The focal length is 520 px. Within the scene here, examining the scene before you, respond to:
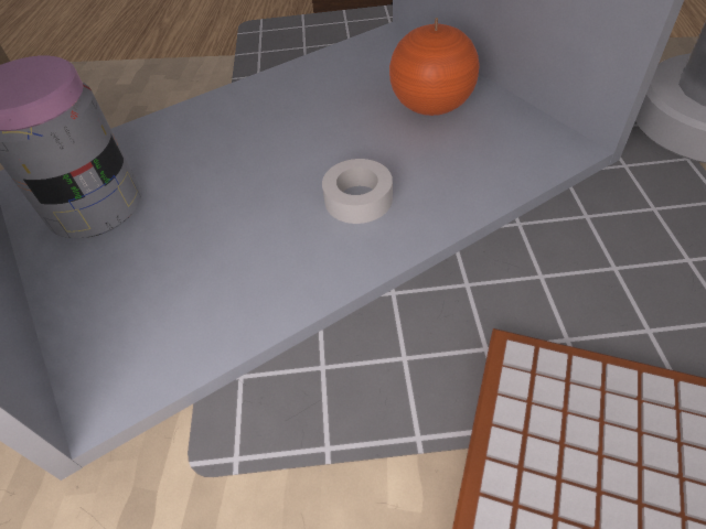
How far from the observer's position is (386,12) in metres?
0.647

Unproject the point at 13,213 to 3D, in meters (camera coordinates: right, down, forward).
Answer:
(-0.281, -0.043, 0.431)

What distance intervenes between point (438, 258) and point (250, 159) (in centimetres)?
19.2

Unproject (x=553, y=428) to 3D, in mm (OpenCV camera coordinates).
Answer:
(108, 88, 280)

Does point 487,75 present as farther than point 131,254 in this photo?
Yes

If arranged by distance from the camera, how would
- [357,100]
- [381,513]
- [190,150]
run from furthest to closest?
[357,100]
[190,150]
[381,513]

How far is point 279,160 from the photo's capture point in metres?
0.452

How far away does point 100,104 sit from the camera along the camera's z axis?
0.556 metres

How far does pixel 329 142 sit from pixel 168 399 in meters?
0.259

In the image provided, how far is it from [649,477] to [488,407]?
0.084 meters

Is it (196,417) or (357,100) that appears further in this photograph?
(357,100)

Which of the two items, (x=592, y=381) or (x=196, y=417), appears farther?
(x=196, y=417)

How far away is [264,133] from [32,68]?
7.34 inches

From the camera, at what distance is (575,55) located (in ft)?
1.363

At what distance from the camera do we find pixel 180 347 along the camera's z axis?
1.097 feet

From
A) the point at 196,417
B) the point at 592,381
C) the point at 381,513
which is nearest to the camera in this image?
the point at 381,513

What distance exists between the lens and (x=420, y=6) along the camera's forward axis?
549 millimetres

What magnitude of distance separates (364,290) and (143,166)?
0.796 feet

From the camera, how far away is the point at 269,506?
28.1 centimetres

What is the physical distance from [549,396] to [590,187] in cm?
20.5

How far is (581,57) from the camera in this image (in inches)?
16.19

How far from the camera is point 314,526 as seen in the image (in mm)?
273

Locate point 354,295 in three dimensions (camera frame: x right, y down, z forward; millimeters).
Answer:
(1, 21, 352)
